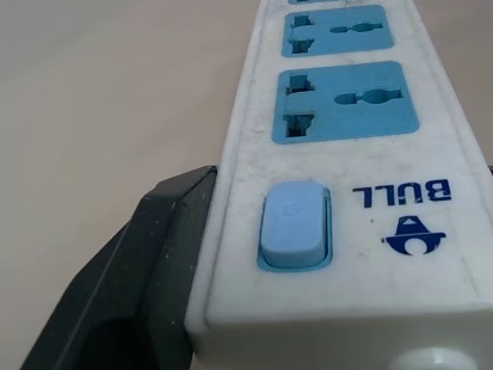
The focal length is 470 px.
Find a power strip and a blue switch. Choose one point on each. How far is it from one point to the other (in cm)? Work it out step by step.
Power strip: pixel (365, 279), depth ~ 7.2 cm
Blue switch: pixel (296, 244), depth ~ 7.4 cm
Difference across the image ~ 1.2 cm
Depth difference = 7.4 - 7.2 = 0.2 cm
Straight-line distance = sqrt(difference across the image**2 + depth difference**2) = sqrt(1.2**2 + 0.2**2) = 1.2 cm
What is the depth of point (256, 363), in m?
0.074
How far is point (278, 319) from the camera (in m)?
0.068
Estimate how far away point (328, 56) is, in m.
0.133
